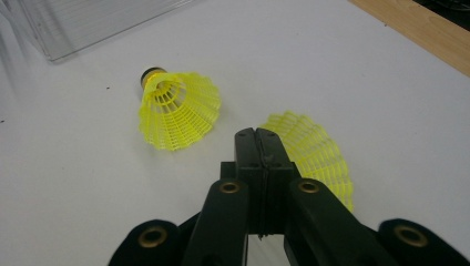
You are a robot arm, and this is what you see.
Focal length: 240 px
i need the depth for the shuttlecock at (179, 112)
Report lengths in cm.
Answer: The shuttlecock at (179, 112) sits about 21 centimeters away.
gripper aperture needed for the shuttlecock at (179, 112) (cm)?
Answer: About 6 centimeters across.
